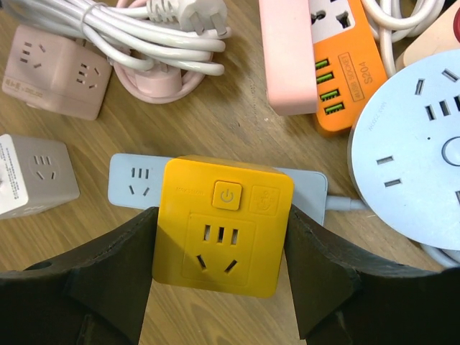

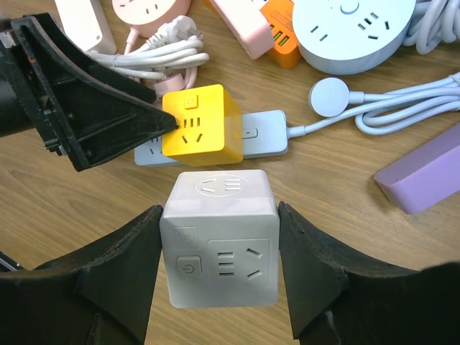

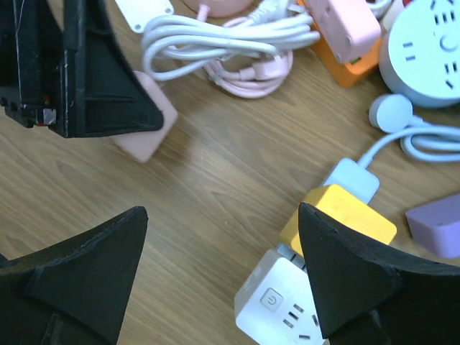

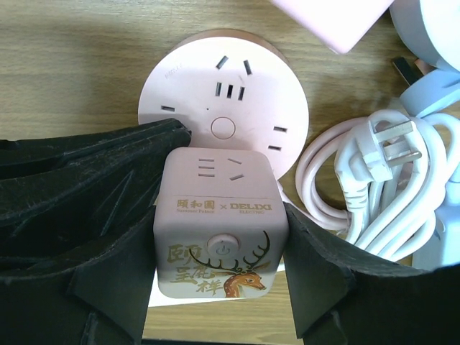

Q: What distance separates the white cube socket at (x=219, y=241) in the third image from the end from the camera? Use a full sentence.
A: Judging by eye, the white cube socket at (x=219, y=241) in the third image from the end is 13.7 centimeters from the camera.
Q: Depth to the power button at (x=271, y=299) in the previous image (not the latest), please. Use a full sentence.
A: The depth of the power button at (x=271, y=299) in the previous image (not the latest) is 19.7 centimeters.
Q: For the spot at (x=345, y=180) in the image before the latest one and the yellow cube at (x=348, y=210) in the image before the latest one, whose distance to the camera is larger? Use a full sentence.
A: From the camera's viewpoint, the farther of the spot at (x=345, y=180) in the image before the latest one and the yellow cube at (x=348, y=210) in the image before the latest one is the spot at (x=345, y=180) in the image before the latest one.
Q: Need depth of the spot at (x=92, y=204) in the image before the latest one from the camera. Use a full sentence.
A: The z-distance from the camera to the spot at (x=92, y=204) in the image before the latest one is 30.0 centimeters.
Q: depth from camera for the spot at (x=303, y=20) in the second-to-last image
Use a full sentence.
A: The estimated depth of the spot at (x=303, y=20) in the second-to-last image from the camera is 25.4 centimeters.
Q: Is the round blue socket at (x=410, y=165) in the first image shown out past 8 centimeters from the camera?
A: Yep
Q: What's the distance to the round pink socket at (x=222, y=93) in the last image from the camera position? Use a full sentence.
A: The camera sees the round pink socket at (x=222, y=93) in the last image at a depth of 15.5 centimeters.
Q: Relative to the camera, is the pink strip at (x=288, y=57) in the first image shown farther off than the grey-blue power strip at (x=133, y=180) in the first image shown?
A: Nope
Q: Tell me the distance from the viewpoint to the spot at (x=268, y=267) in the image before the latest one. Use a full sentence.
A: In camera coordinates, the spot at (x=268, y=267) in the image before the latest one has a depth of 21.1 centimeters.
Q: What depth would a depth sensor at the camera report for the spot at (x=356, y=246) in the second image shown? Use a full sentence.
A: The estimated depth of the spot at (x=356, y=246) in the second image shown from the camera is 27.4 centimeters.
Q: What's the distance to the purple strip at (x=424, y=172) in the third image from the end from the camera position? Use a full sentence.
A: The picture puts the purple strip at (x=424, y=172) in the third image from the end at a depth of 21.5 centimeters.
